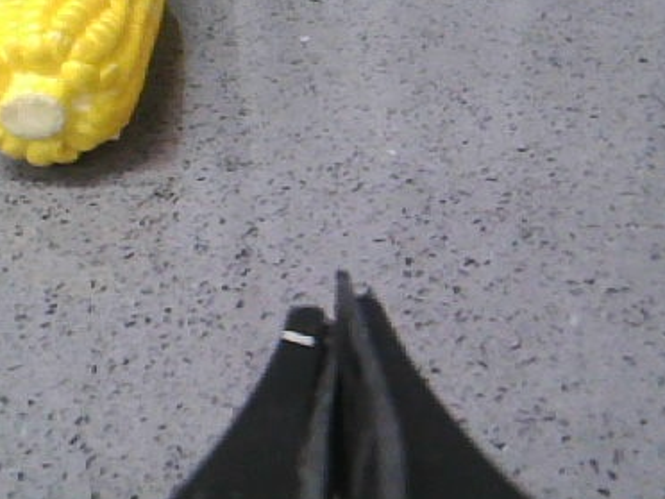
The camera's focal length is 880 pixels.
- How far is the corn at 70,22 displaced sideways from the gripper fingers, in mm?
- 71 mm left.
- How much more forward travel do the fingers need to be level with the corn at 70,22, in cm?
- 13.1 cm.
